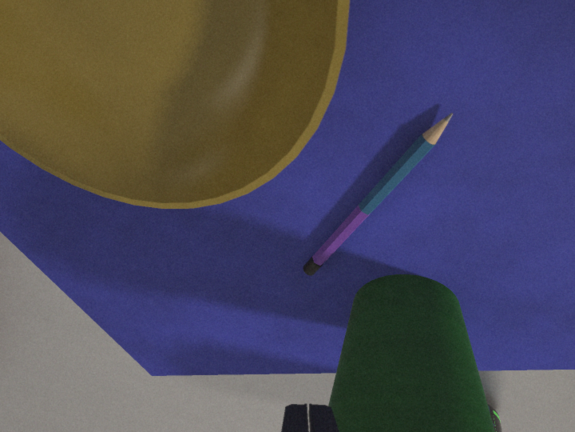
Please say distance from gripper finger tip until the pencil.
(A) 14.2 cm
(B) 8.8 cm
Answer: B
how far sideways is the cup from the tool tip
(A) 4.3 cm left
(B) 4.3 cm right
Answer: B
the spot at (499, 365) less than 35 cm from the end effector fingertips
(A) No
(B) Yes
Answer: B
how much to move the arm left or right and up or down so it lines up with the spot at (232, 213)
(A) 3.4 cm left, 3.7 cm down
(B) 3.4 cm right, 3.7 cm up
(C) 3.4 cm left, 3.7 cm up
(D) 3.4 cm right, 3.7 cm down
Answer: C
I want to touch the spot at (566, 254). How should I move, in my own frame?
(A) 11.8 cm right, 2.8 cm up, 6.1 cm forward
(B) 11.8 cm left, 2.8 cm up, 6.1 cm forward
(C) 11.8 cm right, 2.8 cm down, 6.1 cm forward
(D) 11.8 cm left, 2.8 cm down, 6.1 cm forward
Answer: A
